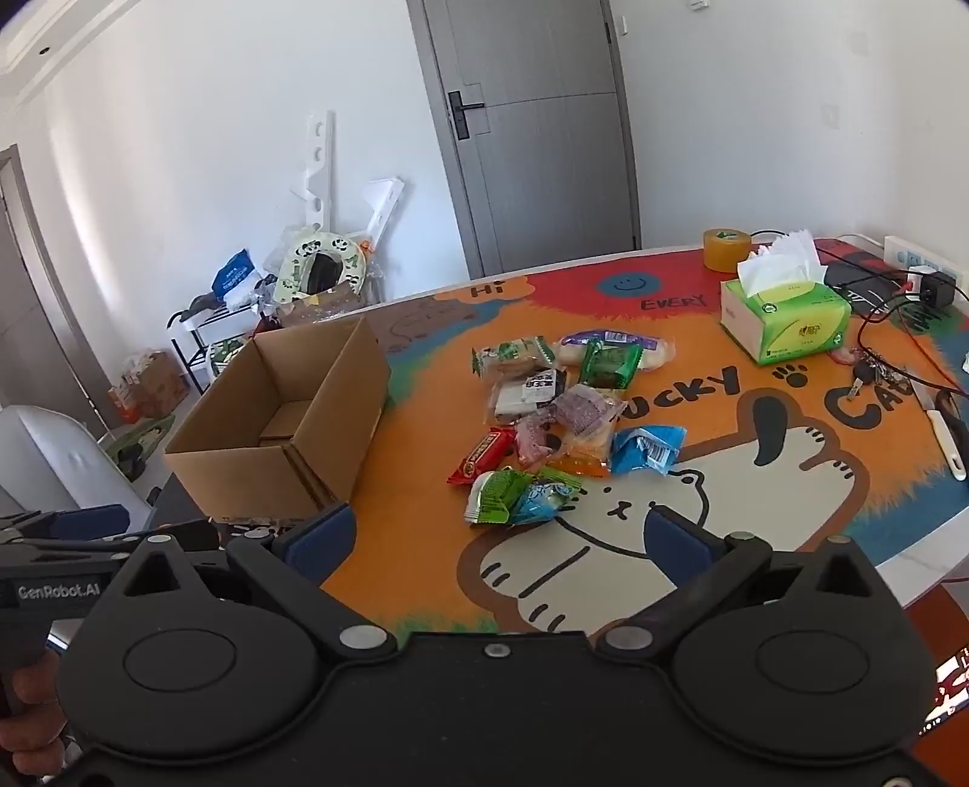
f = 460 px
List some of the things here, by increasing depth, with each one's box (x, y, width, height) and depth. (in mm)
1. blue snack packet: [509, 467, 73, 58], 325 mm
2. green snack packet: [465, 467, 69, 57], 326 mm
3. blue snack packet: [609, 426, 77, 49], 331 mm
4. green snack packet: [535, 467, 48, 27], 345 mm
5. keys: [847, 360, 31, 41], 367 mm
6. red snack packet: [448, 428, 67, 57], 377 mm
7. cardboard box: [721, 280, 130, 85], 387 mm
8. green snack packet: [579, 339, 64, 51], 429 mm
9. cardboard box: [166, 317, 223, 203], 474 mm
10. yellow tape roll: [704, 229, 49, 46], 599 mm
11. cardboard box: [127, 352, 61, 66], 2091 mm

